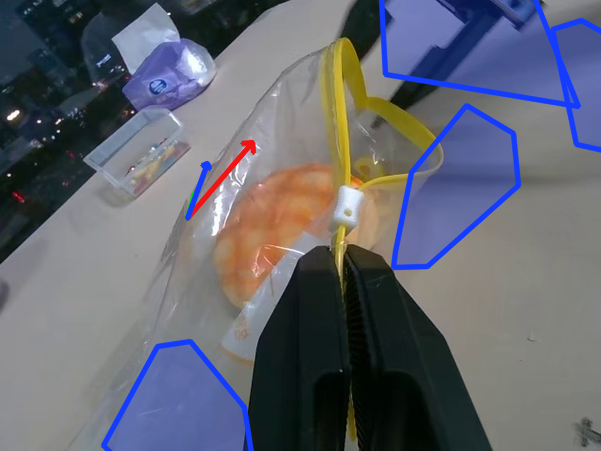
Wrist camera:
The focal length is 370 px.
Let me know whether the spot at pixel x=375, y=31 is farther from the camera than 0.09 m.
Yes.
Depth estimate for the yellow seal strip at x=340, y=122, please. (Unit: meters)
0.115 m.
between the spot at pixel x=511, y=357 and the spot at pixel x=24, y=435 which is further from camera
The spot at pixel x=24, y=435.
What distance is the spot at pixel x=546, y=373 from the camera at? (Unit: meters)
0.118 m.
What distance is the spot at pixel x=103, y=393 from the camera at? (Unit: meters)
0.217 m.
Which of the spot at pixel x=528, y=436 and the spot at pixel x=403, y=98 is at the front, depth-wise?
The spot at pixel x=528, y=436.
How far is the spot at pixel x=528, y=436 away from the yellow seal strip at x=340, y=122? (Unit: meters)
0.110 m.
